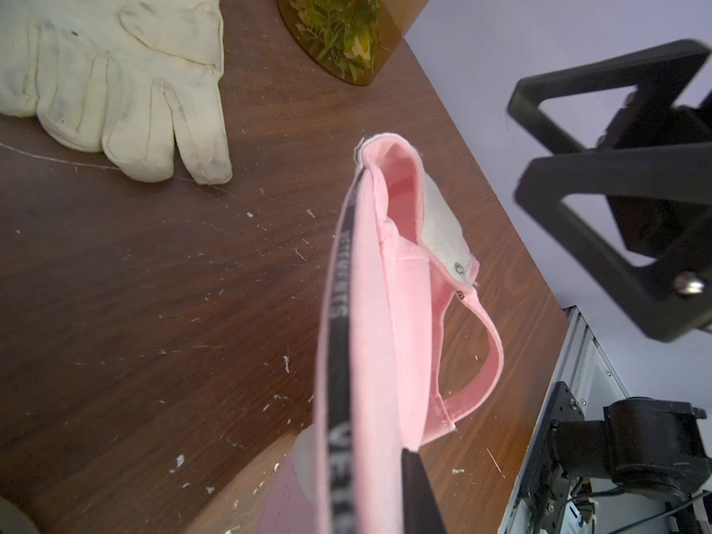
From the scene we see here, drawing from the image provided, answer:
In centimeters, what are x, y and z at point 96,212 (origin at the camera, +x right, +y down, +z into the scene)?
(-16.5, -3.1, 21.2)

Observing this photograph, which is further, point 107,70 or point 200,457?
point 107,70

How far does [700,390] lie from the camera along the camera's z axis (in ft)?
1.557

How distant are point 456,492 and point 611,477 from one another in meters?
0.185

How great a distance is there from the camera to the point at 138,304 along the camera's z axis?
20.3cm

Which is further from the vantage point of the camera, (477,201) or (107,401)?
(477,201)

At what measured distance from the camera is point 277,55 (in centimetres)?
36.2

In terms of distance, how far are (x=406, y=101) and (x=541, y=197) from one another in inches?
17.62

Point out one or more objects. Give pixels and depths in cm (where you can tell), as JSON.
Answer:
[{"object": "cap", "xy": [370, 347]}, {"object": "cream glove", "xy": [102, 88], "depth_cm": 23.2}]

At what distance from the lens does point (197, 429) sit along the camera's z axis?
19.2 cm

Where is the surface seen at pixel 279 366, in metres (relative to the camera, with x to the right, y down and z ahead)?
(-0.058, 0.073, 0.232)

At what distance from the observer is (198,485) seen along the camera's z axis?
181 millimetres

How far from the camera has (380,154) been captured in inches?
4.90

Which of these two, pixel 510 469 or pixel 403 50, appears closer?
pixel 510 469

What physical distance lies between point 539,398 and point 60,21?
597mm

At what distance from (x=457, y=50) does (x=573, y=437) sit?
1.964 feet

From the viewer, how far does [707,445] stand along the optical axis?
0.248m

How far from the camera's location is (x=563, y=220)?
10.2cm
